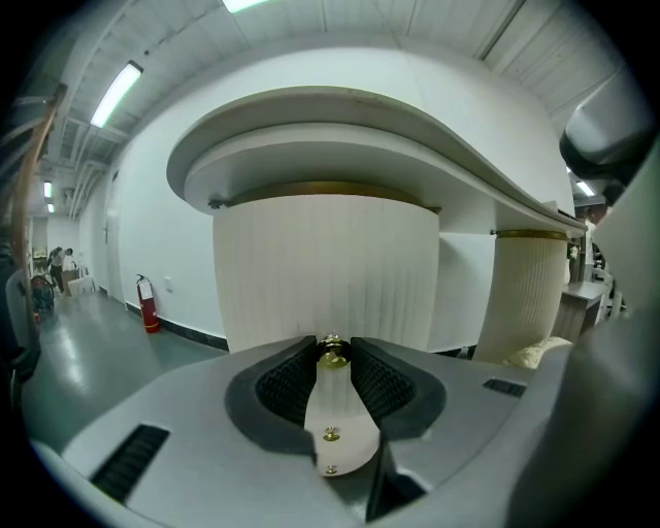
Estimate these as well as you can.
Is the spot at pixel <309, 238> less than 50 millimeters out from the lens? (yes/no)
no
does the camera sit more than 60 millimeters from the small brass knob at <331, 353>
(yes/no)
yes
Would you say the spot at pixel <467, 265> or the spot at pixel <213, 135> is farther from the camera?
the spot at pixel <467, 265>
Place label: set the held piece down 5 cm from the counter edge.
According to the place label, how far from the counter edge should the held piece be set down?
The held piece should be set down 5 cm from the counter edge.
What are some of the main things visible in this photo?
A gripper holding a pale piece with brass-coloured fittings, a curved white counter, a red fire extinguisher, ceiling lights and people in the background.
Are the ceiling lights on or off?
Switched on
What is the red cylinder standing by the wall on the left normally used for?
It is a fire extinguisher, used for putting out small fires.
